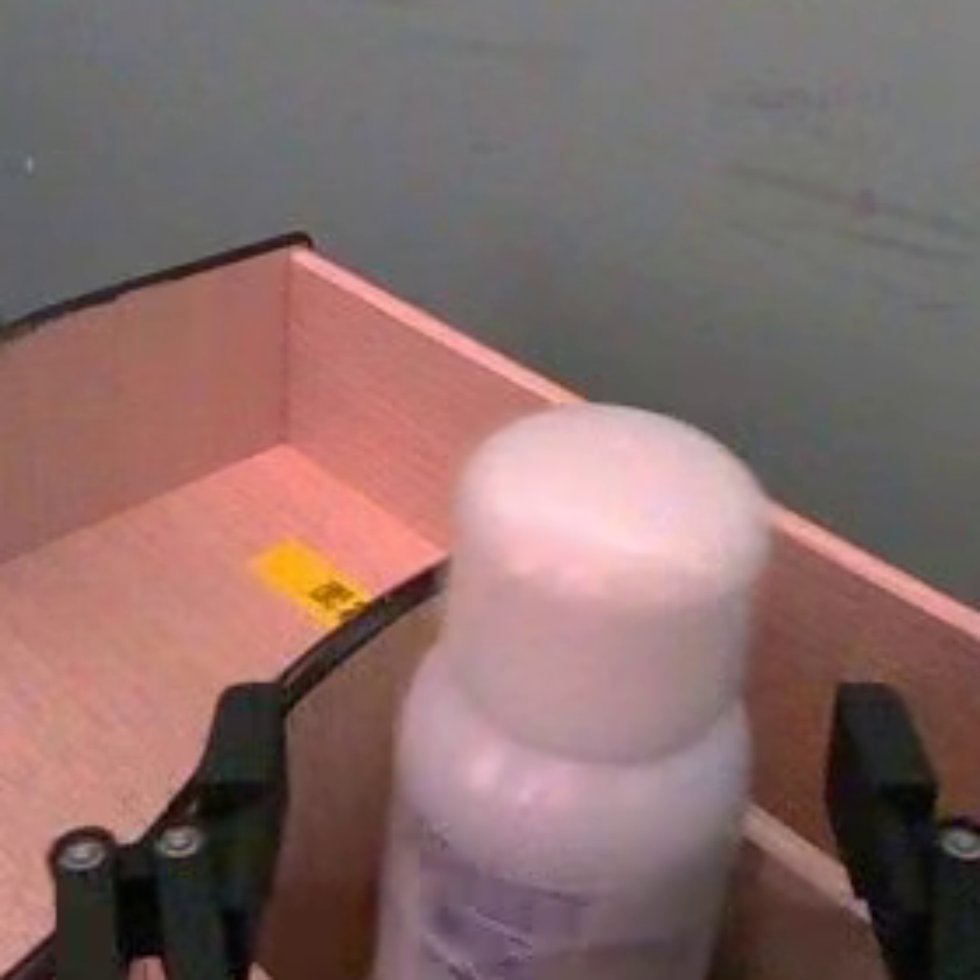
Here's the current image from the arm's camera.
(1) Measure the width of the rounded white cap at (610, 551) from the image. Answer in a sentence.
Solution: From the image, the width of the rounded white cap at (610, 551) is estimated at 1.3 in.
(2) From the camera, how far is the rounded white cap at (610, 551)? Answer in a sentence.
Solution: Relative to the camera, the rounded white cap at (610, 551) sits at a depth of 5.6 in.
